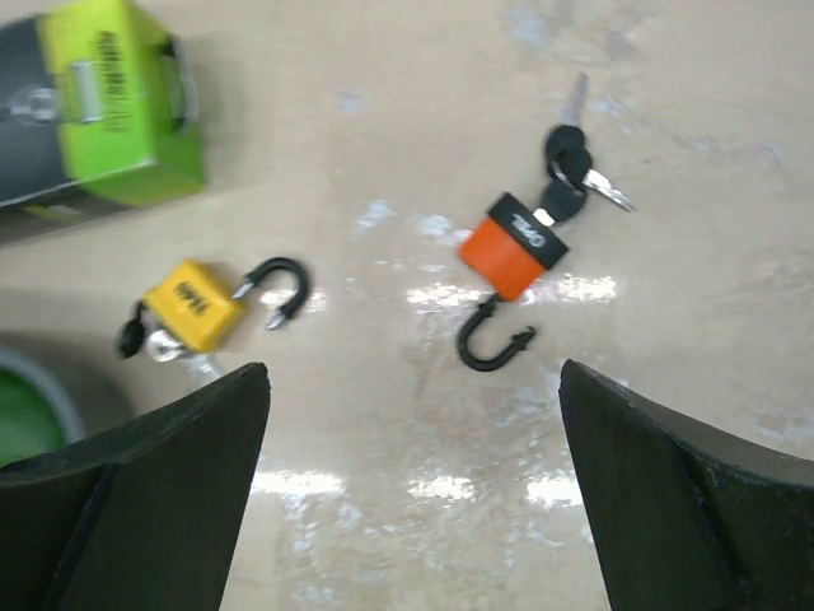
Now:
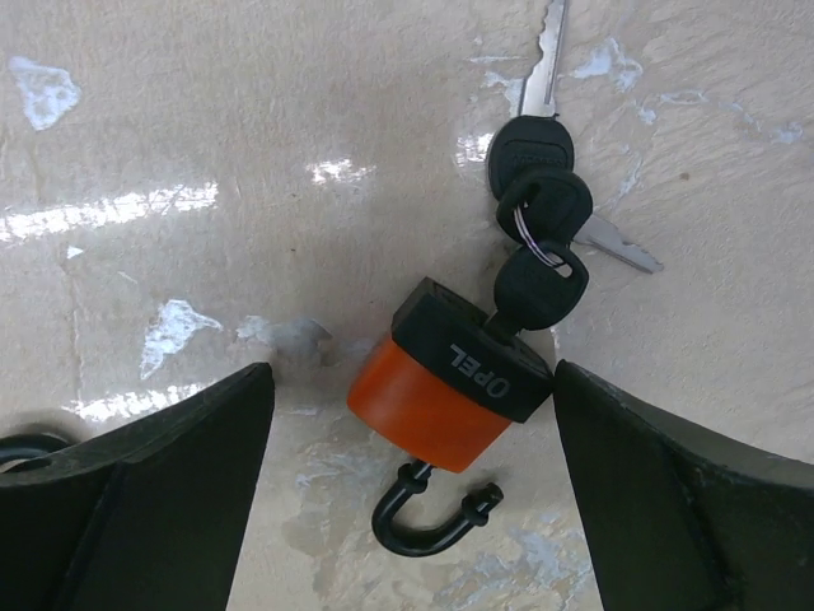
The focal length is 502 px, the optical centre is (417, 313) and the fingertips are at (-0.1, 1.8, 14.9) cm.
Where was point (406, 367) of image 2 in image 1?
[491, 227]
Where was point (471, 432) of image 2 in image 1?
[521, 270]
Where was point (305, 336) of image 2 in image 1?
[438, 225]
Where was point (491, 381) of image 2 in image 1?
[534, 235]
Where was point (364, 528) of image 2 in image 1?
[449, 352]
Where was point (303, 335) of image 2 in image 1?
[437, 225]
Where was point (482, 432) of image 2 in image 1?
[527, 271]
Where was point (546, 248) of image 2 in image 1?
[568, 178]
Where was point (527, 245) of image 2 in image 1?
[558, 177]
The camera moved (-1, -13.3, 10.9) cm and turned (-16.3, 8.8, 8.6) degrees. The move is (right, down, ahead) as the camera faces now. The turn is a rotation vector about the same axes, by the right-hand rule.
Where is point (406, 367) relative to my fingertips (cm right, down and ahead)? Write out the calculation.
In image 1: (491, 227)
Lens distortion: small
Corrected for the turn = (491, 227) rotated by (16.3, -8.8, -8.6) degrees = (390, 64)
Shift in y = 64 - 367 = -303 px
Pixels from centre = 64 - 313 = -249 px
Depth = (focal length · move down - pixels from centre · move ahead) / shift = (502 · (-13.3) - (-249) · 10.9) / (-303) = (-6676.6 - (-2714.1)) / (-303) = -3962.5 / (-303) = 13.1 cm
Right of the camera = (x - centre x) · depth / focal length = (406 - 417) · 13.1 / 502 = -0.3 cm
Down from the camera = (y - centre y) · depth / focal length = (367 - 313) · 13.1 / 502 = 1.4 cm
Offset = (right, down, depth) - fingertips = (-0.3, 1.4, 13.1) - (-0.1, 1.8, 14.9) = (-0.2, -0.4, -1.8) cm
Between the fingers? maybe
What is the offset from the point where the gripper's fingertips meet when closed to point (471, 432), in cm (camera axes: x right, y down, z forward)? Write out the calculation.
In image 1: (521, 270)
Lens distortion: small
Corrected for the turn = (521, 270) rotated by (16.3, -8.8, -8.6) degrees = (428, 111)
Shift in y = 111 - 432 = -321 px
Pixels from centre = 111 - 313 = -202 px
Depth = (focal length · move down - pixels from centre · move ahead) / shift = (502 · (-13.3) - (-202) · 10.9) / (-321) = (-6676.6 - (-2201.8)) / (-321) = -4474.8 / (-321) = 13.9 cm
Right of the camera = (x - centre x) · depth / focal length = (471 - 417) · 13.9 / 502 = 1.5 cm
Down from the camera = (y - centre y) · depth / focal length = (432 - 313) · 13.9 / 502 = 3.3 cm
Offset = (right, down, depth) - fingertips = (1.5, 3.3, 13.9) - (-0.1, 1.8, 14.9) = (1.6, 1.5, -1.0) cm
Between the fingers? yes
